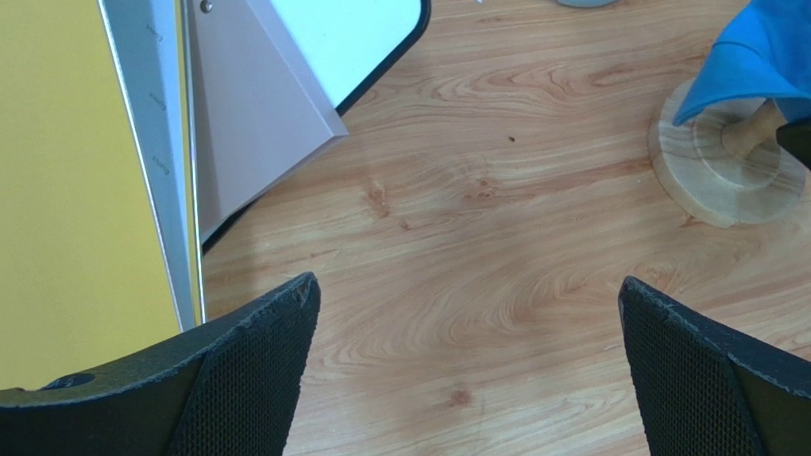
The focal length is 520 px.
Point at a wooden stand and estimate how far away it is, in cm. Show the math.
Pixel: (718, 168)
Opposite edges: (676, 87), (762, 223)
Apparent size = sqrt((762 - 676)^2 + (223 - 87)^2) = 161 px
Actual size: about 14.8 cm
Distance = focal length * actual size / apparent size = 520 * 14.8 / 161 = 47.8 cm
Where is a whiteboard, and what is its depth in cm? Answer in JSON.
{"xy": [337, 1], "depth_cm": 31.9}
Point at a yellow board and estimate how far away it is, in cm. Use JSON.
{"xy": [26, 144], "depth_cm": 27.1}
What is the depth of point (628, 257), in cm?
45.3
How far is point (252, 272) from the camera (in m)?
0.396
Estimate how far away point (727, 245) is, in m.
0.474
